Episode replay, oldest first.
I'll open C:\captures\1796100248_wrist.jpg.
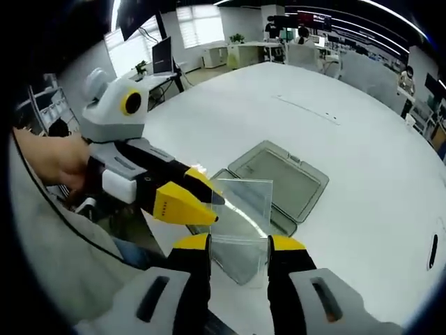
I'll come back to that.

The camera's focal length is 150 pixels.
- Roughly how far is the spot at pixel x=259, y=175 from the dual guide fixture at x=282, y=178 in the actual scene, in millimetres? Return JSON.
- {"estimate_mm": 47}
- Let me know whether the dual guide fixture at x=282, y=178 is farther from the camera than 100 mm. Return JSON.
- {"estimate": true}
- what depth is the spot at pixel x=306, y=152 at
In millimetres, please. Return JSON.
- {"estimate_mm": 324}
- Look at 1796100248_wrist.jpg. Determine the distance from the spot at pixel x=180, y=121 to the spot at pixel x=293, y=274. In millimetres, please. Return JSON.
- {"estimate_mm": 536}
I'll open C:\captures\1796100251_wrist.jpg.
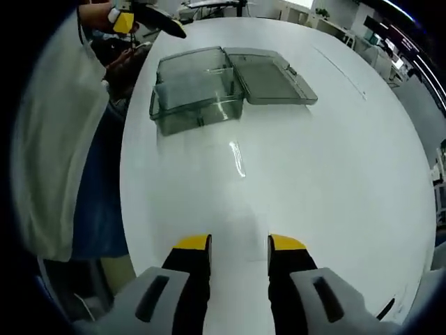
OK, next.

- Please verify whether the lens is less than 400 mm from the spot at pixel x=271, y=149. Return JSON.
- {"estimate": true}
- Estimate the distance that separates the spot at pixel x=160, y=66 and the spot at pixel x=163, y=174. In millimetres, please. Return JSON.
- {"estimate_mm": 199}
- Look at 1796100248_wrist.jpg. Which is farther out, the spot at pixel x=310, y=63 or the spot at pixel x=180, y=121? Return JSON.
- {"estimate": "spot at pixel x=310, y=63"}
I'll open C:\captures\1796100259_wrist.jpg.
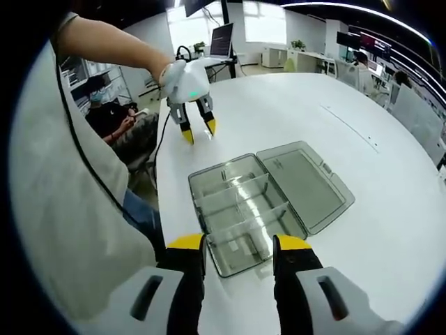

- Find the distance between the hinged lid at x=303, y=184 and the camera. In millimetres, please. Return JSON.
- {"estimate_mm": 234}
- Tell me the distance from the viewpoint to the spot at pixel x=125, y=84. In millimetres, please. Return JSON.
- {"estimate_mm": 2686}
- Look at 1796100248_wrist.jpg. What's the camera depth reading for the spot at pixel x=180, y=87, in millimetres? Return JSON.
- {"estimate_mm": 840}
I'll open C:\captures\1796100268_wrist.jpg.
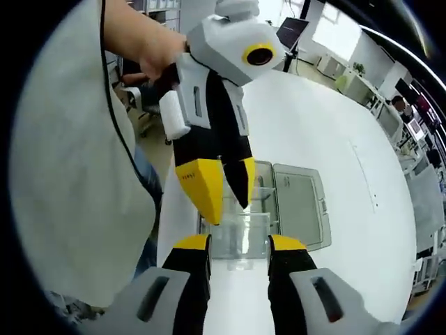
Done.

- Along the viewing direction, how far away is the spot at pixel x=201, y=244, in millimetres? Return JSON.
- {"estimate_mm": 88}
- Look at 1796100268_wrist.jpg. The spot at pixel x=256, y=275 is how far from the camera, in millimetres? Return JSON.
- {"estimate_mm": 201}
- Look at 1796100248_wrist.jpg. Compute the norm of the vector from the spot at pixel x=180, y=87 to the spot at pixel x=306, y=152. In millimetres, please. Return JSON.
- {"estimate_mm": 915}
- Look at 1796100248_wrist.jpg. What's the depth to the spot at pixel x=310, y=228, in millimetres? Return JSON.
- {"estimate_mm": 219}
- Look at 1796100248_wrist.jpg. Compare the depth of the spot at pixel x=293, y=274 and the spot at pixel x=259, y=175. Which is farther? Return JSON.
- {"estimate": "spot at pixel x=259, y=175"}
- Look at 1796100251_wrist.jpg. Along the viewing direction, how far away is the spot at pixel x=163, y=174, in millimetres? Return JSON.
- {"estimate_mm": 168}
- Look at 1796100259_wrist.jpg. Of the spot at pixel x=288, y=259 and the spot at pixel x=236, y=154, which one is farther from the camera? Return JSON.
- {"estimate": "spot at pixel x=236, y=154"}
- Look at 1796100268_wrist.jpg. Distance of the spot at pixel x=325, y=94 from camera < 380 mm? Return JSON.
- {"estimate": false}
